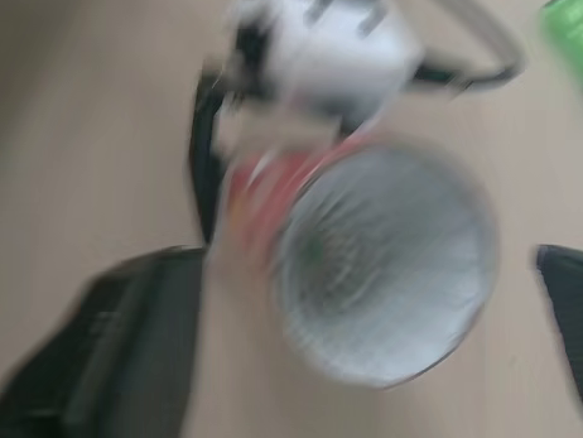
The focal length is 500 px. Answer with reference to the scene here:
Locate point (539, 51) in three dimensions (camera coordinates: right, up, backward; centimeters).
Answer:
(25.7, 17.4, -48.9)

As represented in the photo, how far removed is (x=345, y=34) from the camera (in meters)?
0.150

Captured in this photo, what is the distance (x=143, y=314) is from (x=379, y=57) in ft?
0.369

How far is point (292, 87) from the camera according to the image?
15.6 cm

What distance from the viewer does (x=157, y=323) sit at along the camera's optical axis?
0.233 ft

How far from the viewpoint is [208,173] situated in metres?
0.210

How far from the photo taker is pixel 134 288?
7.2 cm

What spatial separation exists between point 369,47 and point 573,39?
46.2 cm

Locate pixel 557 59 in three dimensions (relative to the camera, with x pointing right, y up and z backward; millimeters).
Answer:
(281, 169, -498)

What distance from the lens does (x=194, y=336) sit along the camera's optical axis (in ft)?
0.307

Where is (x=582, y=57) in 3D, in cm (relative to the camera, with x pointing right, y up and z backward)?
(30.8, 17.1, -49.6)

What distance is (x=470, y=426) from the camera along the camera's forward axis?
0.894 ft

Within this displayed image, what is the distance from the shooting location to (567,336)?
0.089 meters

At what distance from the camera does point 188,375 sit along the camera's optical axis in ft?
0.290
